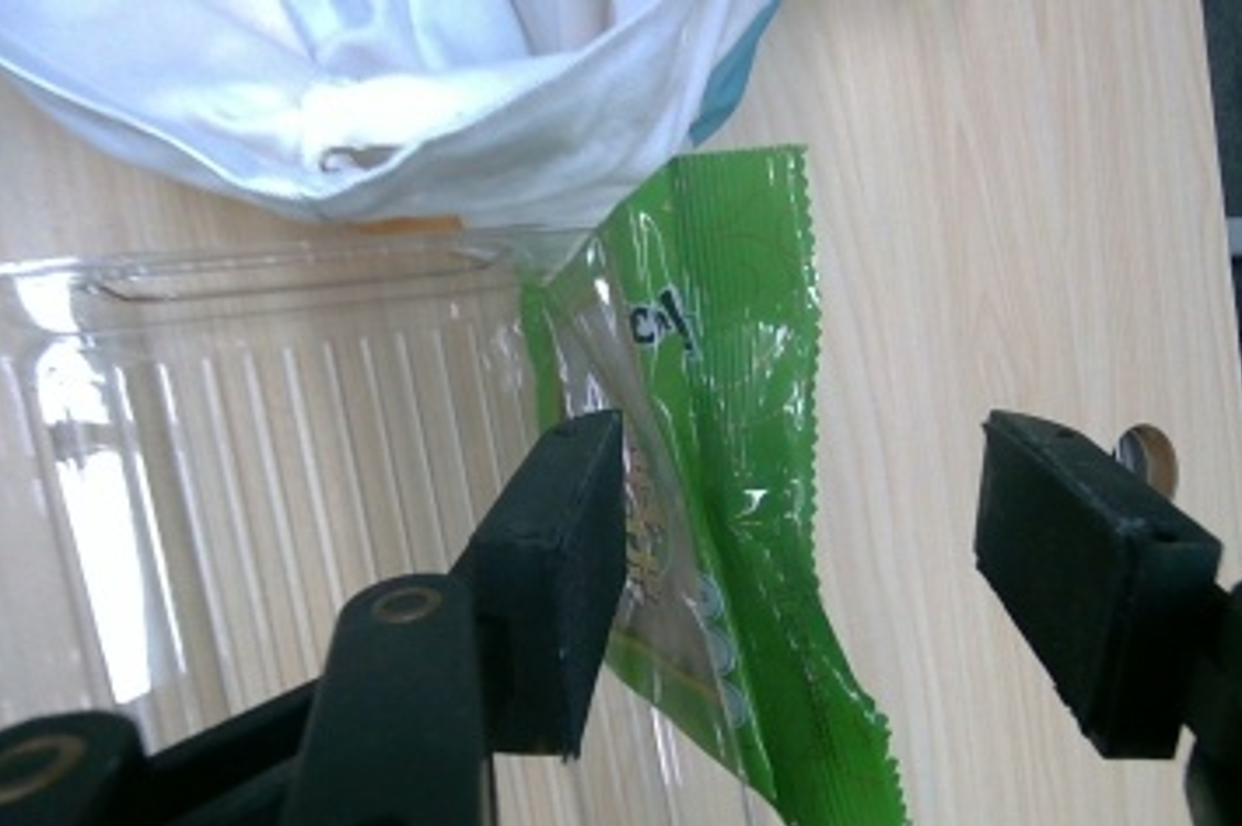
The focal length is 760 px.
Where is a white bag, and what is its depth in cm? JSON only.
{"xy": [495, 113], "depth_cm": 14.5}
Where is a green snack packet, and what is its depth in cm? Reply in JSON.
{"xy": [673, 323], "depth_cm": 12.5}
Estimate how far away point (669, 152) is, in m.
0.192
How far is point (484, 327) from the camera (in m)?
0.246
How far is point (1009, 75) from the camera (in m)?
0.335
